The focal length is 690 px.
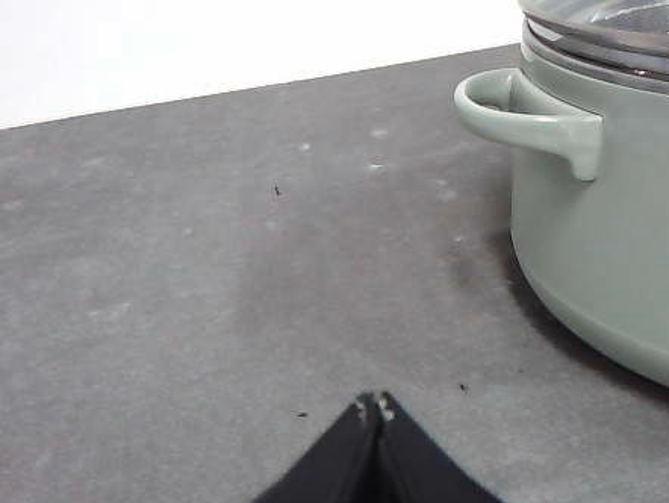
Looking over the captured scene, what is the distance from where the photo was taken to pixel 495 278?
1.240 feet

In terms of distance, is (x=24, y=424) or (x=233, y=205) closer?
(x=24, y=424)

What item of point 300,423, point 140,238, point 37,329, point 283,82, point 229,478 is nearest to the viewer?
point 229,478

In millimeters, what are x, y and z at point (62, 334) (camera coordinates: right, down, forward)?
(-152, 47, 395)

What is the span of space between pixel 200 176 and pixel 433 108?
22.0 cm

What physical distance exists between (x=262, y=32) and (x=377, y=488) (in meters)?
0.712

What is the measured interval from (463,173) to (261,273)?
0.176 metres

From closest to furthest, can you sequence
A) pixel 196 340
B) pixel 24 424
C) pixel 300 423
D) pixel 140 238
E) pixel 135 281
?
pixel 300 423, pixel 24 424, pixel 196 340, pixel 135 281, pixel 140 238

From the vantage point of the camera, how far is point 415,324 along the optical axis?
0.352 metres

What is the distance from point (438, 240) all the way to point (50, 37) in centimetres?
52.7

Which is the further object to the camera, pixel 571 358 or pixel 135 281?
pixel 135 281

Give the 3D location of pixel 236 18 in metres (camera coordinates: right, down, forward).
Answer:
(-0.104, -0.249, 0.756)

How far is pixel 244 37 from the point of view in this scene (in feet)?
2.508

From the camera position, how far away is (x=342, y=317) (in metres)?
0.367

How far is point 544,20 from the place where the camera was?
0.257 metres

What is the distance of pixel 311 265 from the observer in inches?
16.57

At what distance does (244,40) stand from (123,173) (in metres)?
0.245

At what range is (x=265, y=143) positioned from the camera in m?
0.617

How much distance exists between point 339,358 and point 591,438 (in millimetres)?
124

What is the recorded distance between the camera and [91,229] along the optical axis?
51.2cm

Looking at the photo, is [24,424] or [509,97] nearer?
[509,97]

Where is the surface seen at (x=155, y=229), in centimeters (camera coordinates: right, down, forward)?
(-12.7, -1.5, 49.7)

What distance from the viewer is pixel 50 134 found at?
735 millimetres
